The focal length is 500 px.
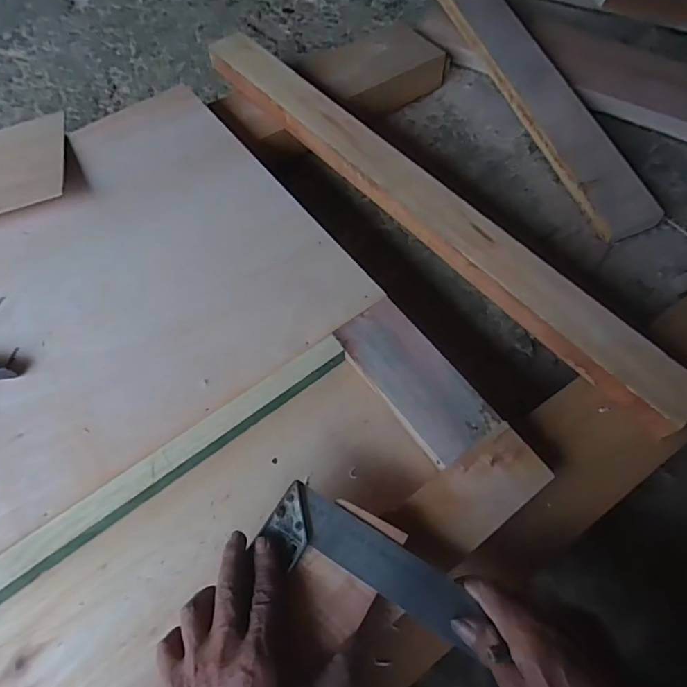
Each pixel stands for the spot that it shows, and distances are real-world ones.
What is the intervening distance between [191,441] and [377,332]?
221 mm

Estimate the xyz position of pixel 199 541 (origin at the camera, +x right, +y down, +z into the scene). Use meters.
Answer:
(-0.137, 0.190, 0.480)

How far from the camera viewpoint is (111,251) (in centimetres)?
59.7

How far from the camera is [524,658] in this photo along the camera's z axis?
0.332 metres

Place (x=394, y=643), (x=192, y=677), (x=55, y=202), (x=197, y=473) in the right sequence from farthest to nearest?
(x=55, y=202), (x=197, y=473), (x=394, y=643), (x=192, y=677)

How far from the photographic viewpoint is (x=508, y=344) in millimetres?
642

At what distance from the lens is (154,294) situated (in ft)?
1.867

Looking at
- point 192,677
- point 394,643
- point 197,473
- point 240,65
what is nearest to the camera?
point 192,677

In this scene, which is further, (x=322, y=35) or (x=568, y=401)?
(x=322, y=35)

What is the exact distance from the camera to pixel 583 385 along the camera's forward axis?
0.529 meters

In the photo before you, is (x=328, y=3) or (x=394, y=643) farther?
(x=328, y=3)

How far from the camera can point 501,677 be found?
34.1 centimetres

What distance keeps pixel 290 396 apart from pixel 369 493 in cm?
12.8

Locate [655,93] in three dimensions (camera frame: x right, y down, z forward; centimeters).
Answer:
(50.7, -40.5, 79.6)

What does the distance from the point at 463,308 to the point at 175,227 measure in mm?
381

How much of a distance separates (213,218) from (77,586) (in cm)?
41.3

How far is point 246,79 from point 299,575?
2.228 ft

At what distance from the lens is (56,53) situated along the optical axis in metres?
0.964

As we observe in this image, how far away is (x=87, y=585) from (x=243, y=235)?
1.294 ft

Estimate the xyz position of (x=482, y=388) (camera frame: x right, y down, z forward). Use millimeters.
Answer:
(187, 61, 659)

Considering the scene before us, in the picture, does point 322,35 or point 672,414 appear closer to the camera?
point 672,414

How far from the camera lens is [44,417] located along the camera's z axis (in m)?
0.511

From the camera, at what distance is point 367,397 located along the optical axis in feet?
1.780
